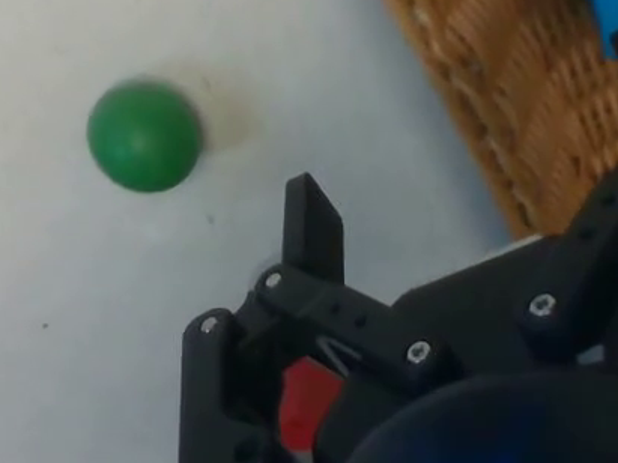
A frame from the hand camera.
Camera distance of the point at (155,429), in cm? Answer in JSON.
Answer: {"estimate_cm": 50.8}
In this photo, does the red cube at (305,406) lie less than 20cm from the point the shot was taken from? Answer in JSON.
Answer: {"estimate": false}
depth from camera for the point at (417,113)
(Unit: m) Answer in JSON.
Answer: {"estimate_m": 0.375}
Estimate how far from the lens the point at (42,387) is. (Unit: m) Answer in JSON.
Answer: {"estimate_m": 0.494}
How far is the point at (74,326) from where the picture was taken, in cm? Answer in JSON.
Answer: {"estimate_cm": 46.5}
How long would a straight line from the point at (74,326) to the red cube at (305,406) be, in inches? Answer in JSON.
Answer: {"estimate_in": 5.0}
